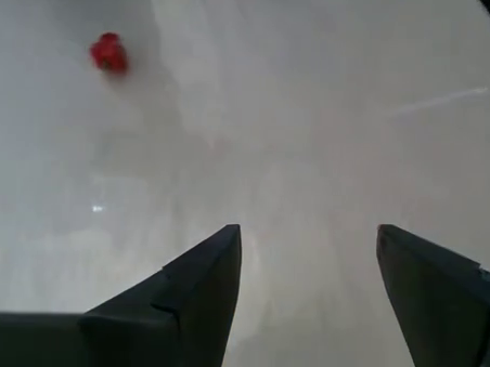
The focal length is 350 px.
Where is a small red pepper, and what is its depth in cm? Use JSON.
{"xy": [108, 53], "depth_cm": 26.4}
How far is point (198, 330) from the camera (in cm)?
6.6
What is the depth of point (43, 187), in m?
0.24
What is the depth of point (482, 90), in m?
0.26
